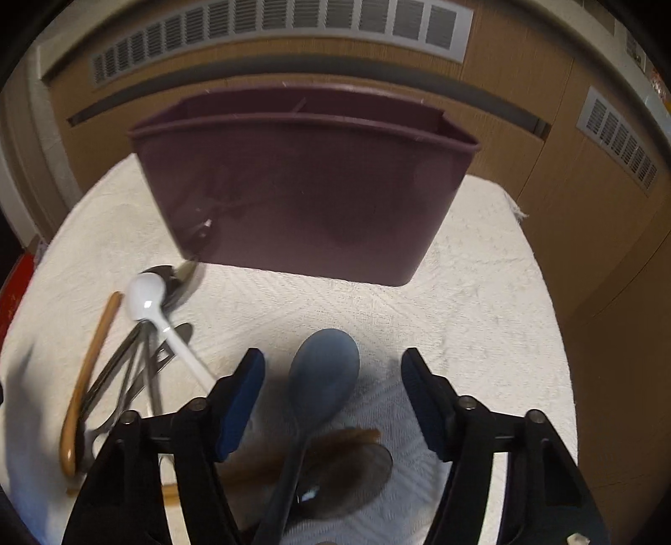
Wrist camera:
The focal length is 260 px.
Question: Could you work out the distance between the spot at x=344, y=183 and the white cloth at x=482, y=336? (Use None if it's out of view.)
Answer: 0.133 metres

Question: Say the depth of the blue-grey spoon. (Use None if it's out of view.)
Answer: 0.119 metres

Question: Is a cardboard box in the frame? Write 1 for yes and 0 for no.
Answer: 0

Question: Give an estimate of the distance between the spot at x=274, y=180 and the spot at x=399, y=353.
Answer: 0.115 metres

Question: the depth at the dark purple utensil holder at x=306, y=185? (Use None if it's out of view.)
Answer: 0.115 metres

